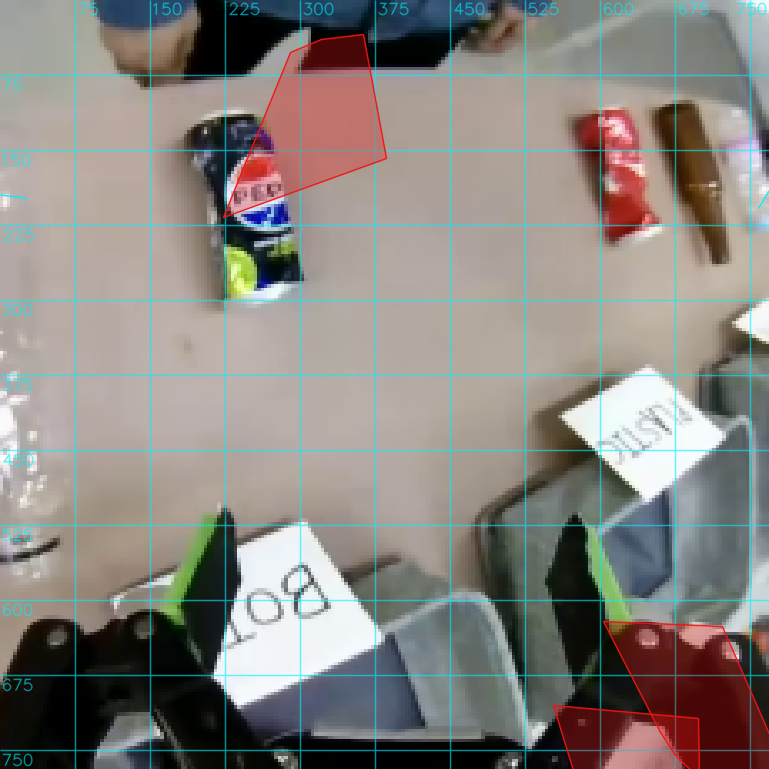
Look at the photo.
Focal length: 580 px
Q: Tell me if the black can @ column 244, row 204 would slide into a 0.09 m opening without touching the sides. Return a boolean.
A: True
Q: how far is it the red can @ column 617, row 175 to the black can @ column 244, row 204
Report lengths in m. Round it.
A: 0.36 m.
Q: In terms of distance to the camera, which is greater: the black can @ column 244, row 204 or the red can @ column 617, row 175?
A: The red can.
